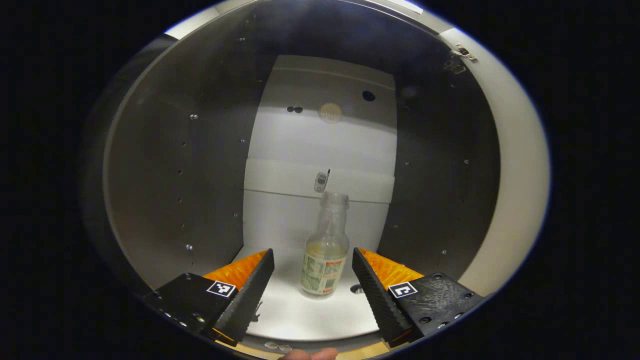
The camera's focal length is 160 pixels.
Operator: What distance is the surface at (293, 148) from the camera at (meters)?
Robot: I'd estimate 0.361 m.
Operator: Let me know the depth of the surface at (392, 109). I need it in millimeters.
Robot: Its depth is about 369 mm.
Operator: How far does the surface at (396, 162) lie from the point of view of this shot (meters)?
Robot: About 0.379 m from the camera.
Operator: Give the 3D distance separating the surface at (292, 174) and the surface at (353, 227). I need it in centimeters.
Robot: I get 21.9 cm.
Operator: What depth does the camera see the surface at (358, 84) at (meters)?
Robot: About 0.354 m from the camera.
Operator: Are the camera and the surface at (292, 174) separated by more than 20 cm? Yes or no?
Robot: Yes
